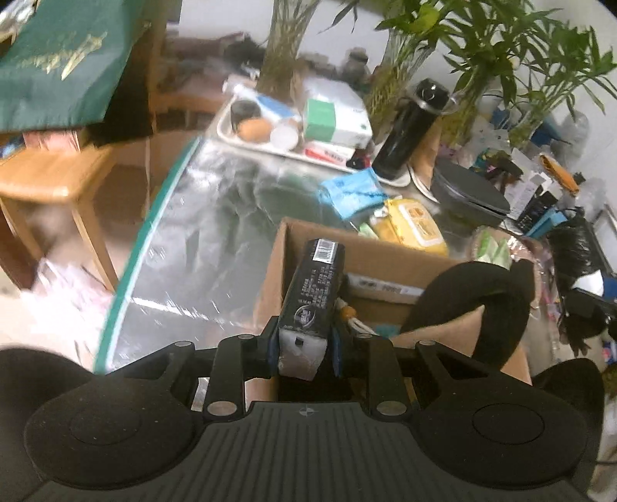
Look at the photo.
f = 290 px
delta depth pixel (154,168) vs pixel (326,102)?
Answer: 24.4 cm
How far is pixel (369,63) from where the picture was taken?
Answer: 91.1 cm
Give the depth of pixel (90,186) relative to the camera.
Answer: 42.4 cm
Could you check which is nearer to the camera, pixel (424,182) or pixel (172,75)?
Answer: Pixel (424,182)
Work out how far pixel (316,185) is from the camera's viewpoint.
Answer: 51.4 cm
